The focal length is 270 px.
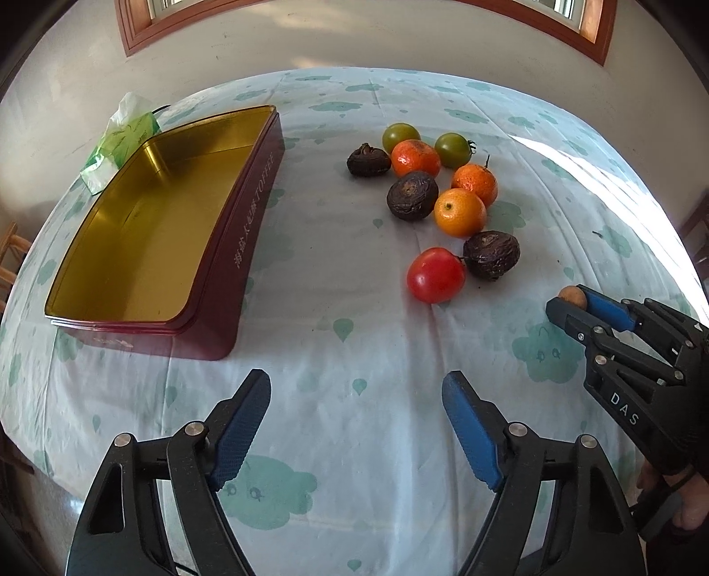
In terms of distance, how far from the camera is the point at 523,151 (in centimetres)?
29.0

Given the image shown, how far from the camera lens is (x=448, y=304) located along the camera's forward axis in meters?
0.172

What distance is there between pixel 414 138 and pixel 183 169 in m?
0.239

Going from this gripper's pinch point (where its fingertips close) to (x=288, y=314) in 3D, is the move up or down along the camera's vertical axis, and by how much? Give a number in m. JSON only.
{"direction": "up", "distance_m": 0.026}

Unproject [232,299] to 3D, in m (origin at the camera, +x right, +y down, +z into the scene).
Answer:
(-0.071, 0.000, 0.148)

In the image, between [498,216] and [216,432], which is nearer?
[216,432]

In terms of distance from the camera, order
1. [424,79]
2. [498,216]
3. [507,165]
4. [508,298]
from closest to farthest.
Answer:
[508,298] < [498,216] < [507,165] < [424,79]

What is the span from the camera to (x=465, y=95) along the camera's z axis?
0.379 m

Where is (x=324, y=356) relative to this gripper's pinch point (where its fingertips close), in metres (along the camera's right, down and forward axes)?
(-0.017, -0.003, 0.021)

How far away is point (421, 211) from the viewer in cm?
18.1

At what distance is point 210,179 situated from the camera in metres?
0.216

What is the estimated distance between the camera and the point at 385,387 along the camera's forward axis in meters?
0.145

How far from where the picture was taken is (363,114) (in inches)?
11.28

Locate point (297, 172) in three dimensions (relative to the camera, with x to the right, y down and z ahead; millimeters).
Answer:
(-52, -116, 224)

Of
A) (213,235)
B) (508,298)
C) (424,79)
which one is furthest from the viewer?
(424,79)

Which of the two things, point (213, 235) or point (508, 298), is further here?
point (508, 298)

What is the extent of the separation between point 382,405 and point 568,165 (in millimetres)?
464

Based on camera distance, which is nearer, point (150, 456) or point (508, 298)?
point (150, 456)

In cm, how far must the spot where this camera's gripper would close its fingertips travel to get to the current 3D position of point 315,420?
3.7

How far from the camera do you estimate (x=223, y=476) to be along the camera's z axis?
61 millimetres

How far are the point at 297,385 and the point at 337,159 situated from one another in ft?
0.670

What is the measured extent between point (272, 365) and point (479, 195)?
0.192 metres

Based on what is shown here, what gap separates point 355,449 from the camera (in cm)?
12.9

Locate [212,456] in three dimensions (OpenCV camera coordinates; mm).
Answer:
(-41, 44, 61)

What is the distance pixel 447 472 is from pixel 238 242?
180mm

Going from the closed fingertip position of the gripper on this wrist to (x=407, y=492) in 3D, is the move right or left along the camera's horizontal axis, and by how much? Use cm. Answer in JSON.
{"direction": "right", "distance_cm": 2.8}

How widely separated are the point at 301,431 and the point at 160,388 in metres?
0.095
